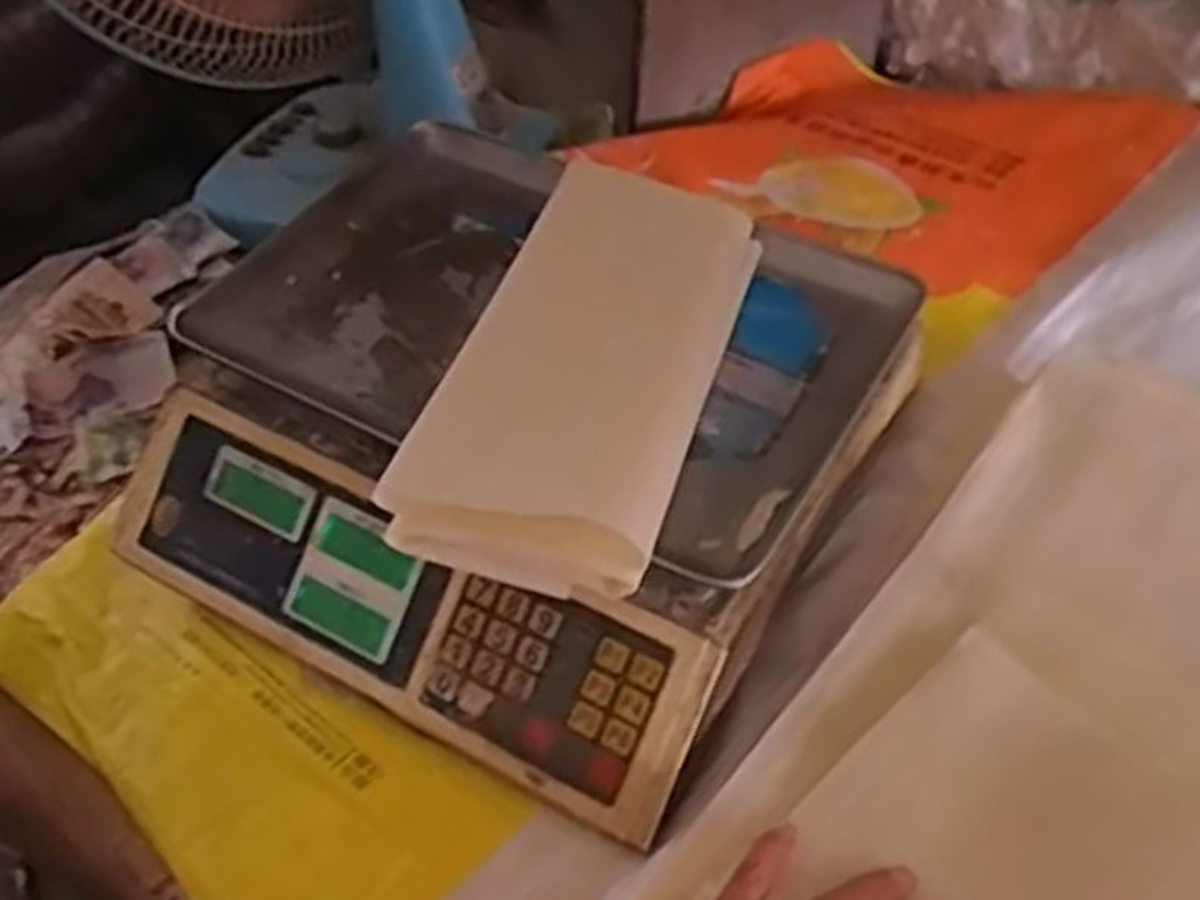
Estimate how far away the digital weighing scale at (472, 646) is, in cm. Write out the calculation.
Endpoints: (176, 310), (759, 643)
Actual size ≈ 34.9 cm
Size in pixels = sqrt((759 - 176)^2 + (643 - 310)^2) = 671 px
Focal length ≈ 1190 px
Distance from the camera = focal length * actual size / size in pixels = 1190 * 34.9 / 671 = 61.9 cm
